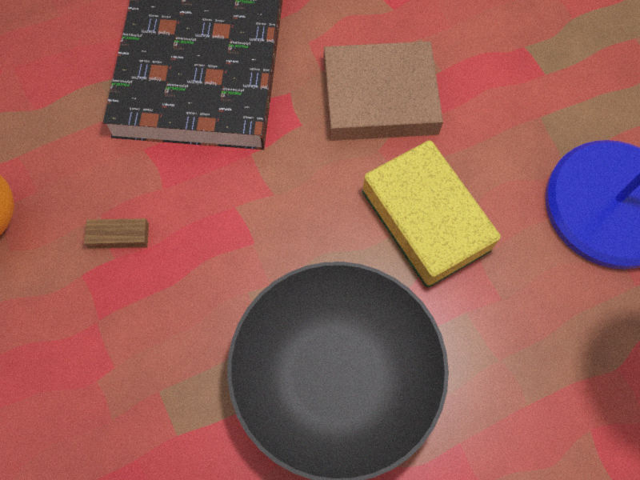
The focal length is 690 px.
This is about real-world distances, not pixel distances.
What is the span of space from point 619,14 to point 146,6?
0.462 meters

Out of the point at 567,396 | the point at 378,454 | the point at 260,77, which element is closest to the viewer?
the point at 378,454

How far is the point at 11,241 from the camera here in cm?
59.5

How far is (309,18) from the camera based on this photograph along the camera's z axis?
68.2cm

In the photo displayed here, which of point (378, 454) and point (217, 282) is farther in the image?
point (217, 282)

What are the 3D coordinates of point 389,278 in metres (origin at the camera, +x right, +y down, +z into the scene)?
(0.054, 0.031, 0.546)

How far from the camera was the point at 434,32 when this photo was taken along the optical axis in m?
0.678

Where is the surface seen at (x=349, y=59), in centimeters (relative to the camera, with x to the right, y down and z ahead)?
(2.7, -16.5, 63.7)

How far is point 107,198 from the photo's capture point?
2.004ft

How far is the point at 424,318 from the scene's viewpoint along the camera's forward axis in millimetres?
539

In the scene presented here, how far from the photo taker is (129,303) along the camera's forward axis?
1.892 feet

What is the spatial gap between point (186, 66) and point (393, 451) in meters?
0.377

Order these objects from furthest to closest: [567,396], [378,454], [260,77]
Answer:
[260,77]
[567,396]
[378,454]

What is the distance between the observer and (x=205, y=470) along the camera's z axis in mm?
530

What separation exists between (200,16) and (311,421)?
38.1 centimetres

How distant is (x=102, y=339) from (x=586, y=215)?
41.8cm

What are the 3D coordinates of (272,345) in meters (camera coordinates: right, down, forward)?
(-0.038, 0.084, 0.555)

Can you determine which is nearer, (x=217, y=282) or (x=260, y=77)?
(x=217, y=282)

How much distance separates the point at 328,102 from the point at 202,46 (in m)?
0.128

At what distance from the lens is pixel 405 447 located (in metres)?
0.507

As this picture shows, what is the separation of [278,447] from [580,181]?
1.114 ft

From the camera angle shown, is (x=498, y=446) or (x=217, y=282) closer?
(x=498, y=446)

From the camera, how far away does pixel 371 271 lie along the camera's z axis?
1.800 ft
